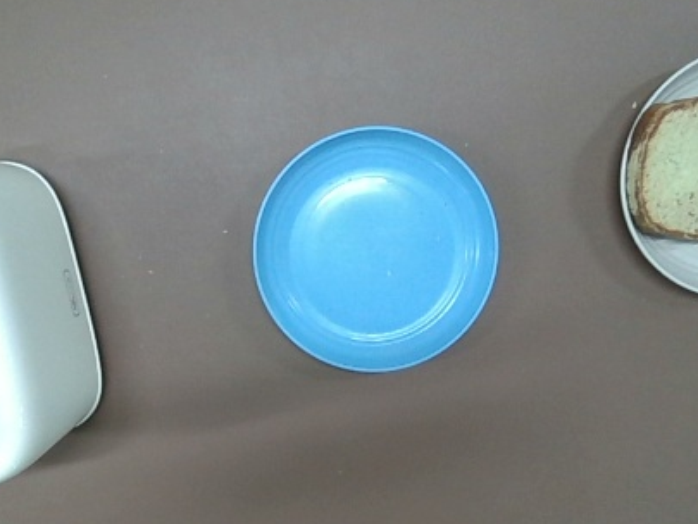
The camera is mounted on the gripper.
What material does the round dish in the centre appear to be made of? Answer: It appears to be made of smooth, glossy plastic.
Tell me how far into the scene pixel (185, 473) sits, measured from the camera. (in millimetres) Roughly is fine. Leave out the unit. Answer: 576
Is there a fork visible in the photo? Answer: No, there is none.
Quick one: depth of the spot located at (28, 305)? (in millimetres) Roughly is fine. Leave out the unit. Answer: 434
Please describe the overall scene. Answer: An empty blue plate rests in the middle of a plain brownish-grey surface. At the right edge, a partly visible white plate holds bread, and at the left edge there is part of a smooth, pale object with rounded corners. A few small specks are scattered on the surface.
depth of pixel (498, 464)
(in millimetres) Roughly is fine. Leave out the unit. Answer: 595
